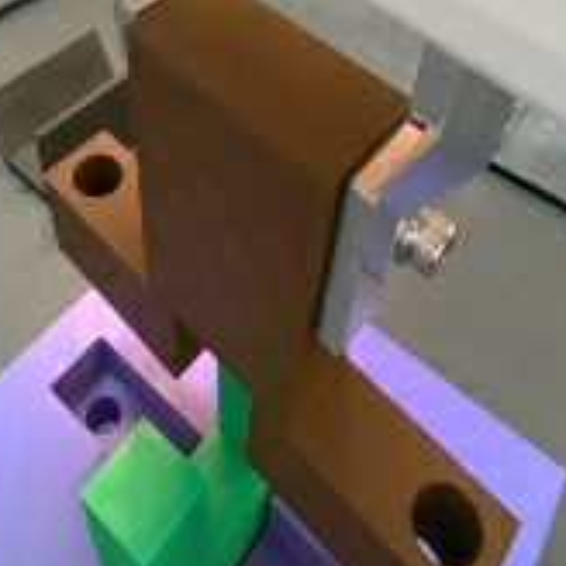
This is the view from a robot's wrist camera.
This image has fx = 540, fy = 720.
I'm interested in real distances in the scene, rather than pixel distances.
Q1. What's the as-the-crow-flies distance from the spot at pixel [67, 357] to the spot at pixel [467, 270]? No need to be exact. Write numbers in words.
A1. Twenty-eight centimetres

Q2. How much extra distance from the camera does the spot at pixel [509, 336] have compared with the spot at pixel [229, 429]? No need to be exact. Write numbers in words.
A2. Fourteen centimetres

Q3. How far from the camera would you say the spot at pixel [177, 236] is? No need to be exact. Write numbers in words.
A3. Sixteen centimetres

